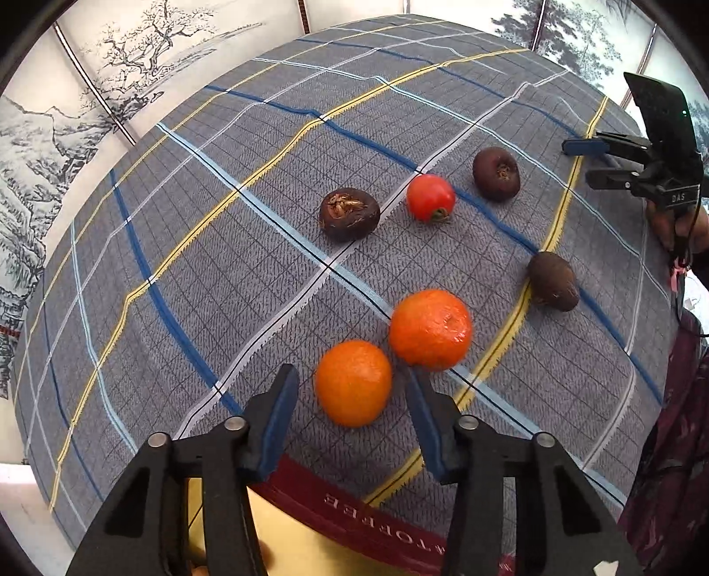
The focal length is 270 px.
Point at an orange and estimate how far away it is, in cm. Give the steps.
Location: (353, 375)
Edges: (316, 370), (389, 395)
Span in the image = sqrt((389 - 316)**2 + (395 - 370)**2) = 77 px
Physical span ~ 3.5 cm
Depth = focal length * physical span / span in the image = 270 * 3.5 / 77 = 12.3 cm
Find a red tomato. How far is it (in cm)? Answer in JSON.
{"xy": [429, 195], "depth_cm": 14.8}
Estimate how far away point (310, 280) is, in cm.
16.3
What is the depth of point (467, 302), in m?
0.150
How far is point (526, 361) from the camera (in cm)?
13.5
